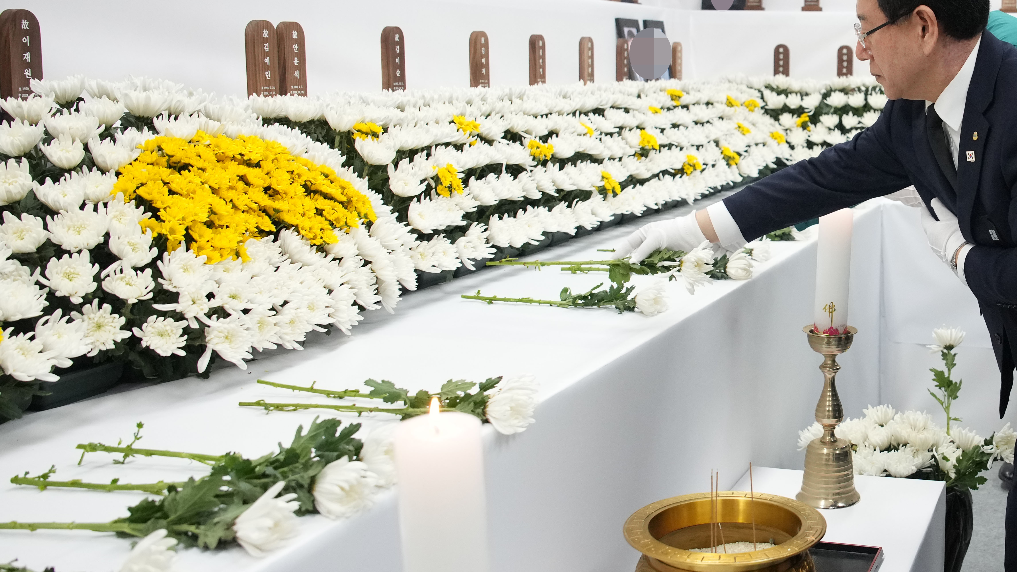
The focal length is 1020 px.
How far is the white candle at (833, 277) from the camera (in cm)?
177.7
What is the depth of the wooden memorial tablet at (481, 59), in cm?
334.0
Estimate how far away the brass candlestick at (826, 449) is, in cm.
168.5
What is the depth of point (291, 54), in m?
2.473
